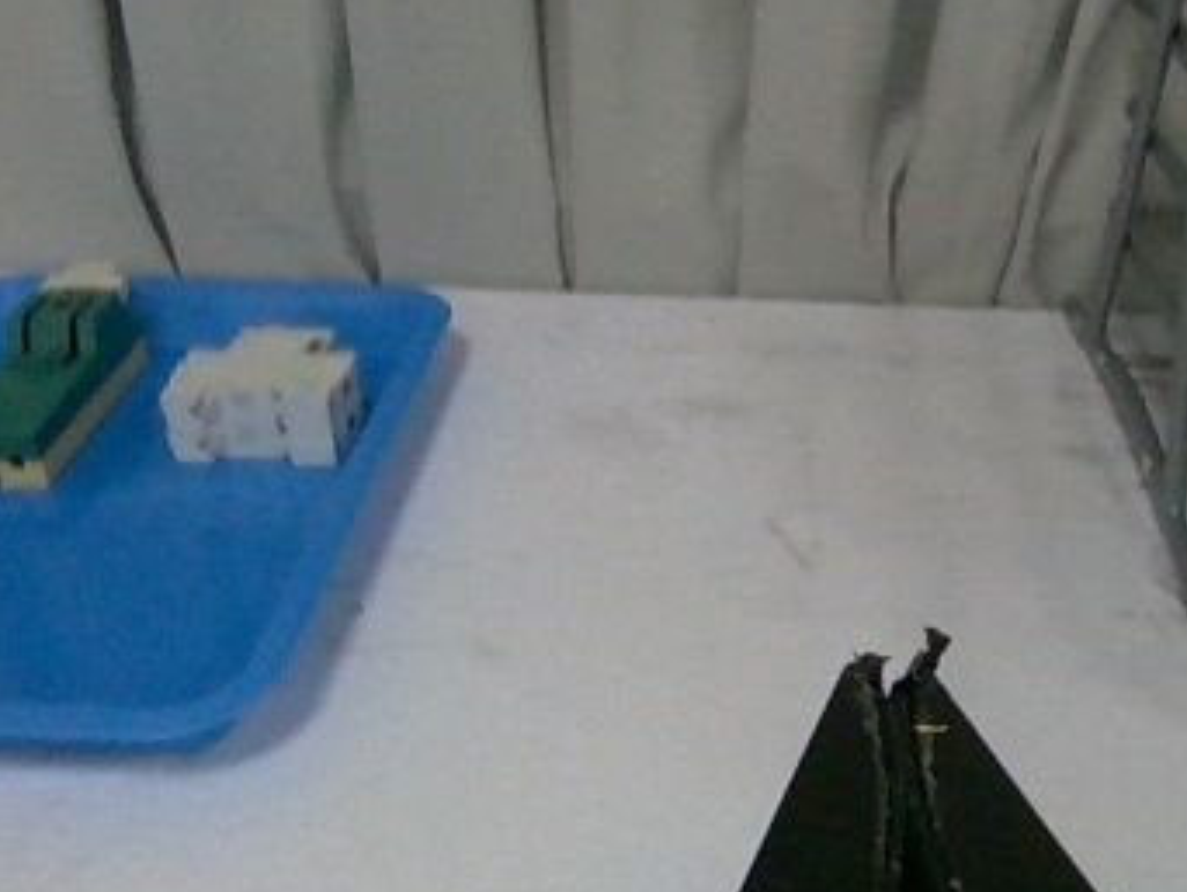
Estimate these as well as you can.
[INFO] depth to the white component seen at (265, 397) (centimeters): 60
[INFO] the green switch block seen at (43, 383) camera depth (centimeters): 61
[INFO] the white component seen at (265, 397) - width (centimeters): 8
